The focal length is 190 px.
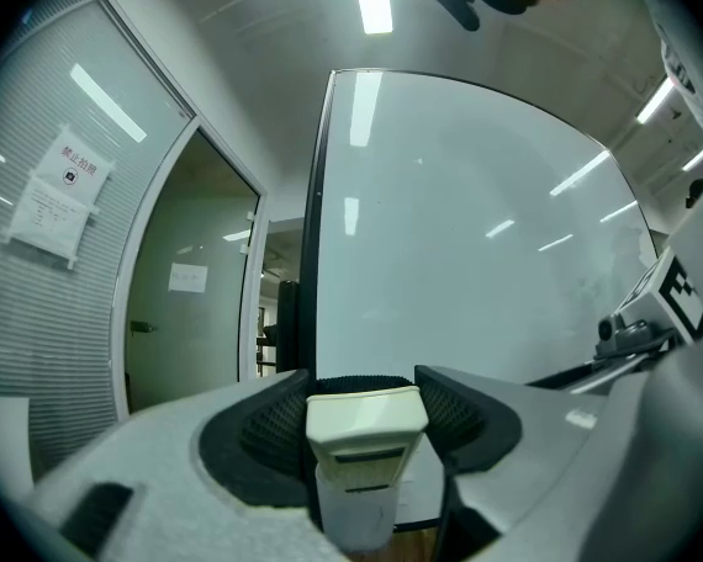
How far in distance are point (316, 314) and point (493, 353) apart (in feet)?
0.659

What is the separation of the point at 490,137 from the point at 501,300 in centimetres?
30.7

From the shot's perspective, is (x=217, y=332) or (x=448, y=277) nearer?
(x=448, y=277)

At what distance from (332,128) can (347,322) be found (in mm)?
304

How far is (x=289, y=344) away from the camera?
0.175 m

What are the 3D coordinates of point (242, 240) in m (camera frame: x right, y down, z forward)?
(-0.951, -0.350, 1.474)

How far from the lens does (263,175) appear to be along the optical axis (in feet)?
5.102

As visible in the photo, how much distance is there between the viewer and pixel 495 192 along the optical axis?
8.41 inches

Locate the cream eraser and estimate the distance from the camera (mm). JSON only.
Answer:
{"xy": [365, 428], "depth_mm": 58}

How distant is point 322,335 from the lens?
0.185 meters

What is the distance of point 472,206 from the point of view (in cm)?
21.0

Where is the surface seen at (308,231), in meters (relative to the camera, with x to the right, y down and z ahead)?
(-0.050, -0.059, 0.211)

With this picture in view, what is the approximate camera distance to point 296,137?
155.3 cm

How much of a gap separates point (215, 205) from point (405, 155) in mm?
1492

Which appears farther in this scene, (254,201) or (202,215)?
(254,201)

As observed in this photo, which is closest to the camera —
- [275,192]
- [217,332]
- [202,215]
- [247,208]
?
[202,215]

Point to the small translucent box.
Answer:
[359,519]

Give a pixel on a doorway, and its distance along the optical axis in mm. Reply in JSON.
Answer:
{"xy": [186, 290], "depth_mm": 995}

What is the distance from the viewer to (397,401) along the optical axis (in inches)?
2.63

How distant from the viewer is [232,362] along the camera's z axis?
1304 millimetres
